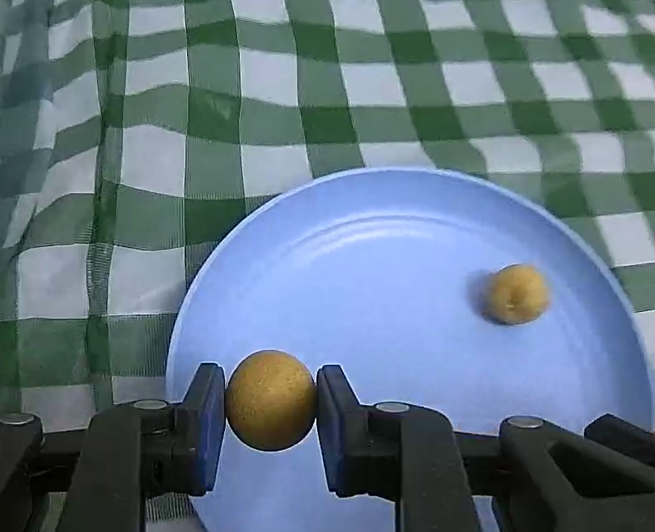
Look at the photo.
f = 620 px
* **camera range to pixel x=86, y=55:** 30.2 centimeters
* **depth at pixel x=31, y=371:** 21.1 centimeters
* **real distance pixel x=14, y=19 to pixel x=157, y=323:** 20.9 centimeters
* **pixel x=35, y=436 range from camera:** 9.0 centimeters
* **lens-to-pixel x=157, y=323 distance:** 23.8 centimeters
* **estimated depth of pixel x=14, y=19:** 30.1 centimeters
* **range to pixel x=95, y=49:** 30.4 centimeters
